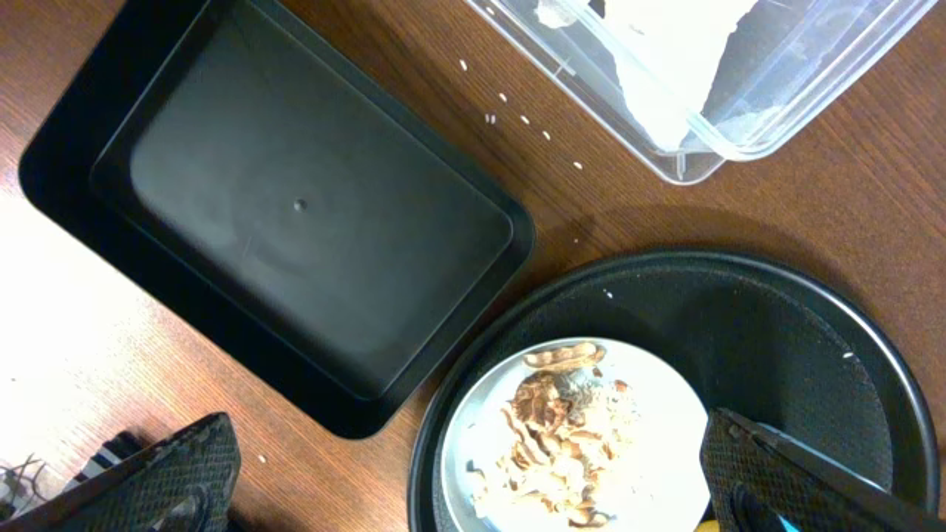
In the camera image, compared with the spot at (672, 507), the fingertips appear higher.
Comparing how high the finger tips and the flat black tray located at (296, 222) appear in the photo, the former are lower.
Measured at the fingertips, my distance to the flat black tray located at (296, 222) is 0.269 metres.
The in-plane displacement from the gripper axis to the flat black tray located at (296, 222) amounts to 0.121 metres left and 0.044 metres down.
